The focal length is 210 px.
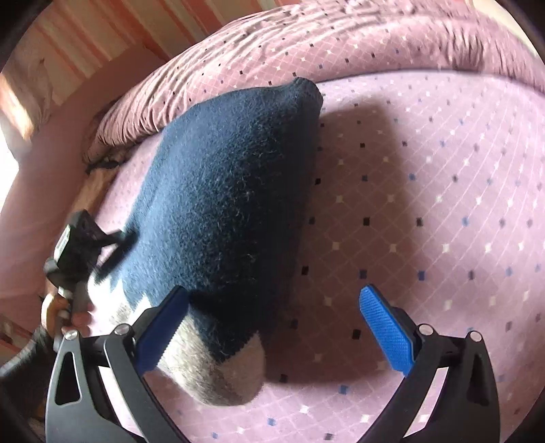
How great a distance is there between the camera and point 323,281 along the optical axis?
168 millimetres

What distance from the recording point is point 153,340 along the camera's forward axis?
0.221 feet

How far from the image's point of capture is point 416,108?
0.693ft

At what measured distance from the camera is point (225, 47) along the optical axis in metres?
0.36

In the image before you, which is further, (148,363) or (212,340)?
(212,340)

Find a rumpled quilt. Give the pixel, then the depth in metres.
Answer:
[307,44], 0.286 metres

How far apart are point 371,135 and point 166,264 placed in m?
0.25

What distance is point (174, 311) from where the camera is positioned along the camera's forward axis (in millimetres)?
92

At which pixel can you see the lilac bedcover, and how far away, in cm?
(426, 204), 15.7 cm

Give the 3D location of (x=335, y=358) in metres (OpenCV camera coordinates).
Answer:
(0.048, 0.103, 0.132)

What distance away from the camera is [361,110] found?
0.825 ft

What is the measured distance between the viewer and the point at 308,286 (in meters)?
0.17

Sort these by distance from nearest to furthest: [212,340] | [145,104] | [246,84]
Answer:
[212,340]
[246,84]
[145,104]

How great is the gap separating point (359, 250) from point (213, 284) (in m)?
0.12

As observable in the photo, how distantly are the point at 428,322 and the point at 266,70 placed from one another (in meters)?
0.46

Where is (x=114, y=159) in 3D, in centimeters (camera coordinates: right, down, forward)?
(-73.0, -29.7, 73.2)

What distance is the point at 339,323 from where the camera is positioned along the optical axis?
14.6cm

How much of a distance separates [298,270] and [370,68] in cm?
38.6

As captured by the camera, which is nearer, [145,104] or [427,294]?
[427,294]
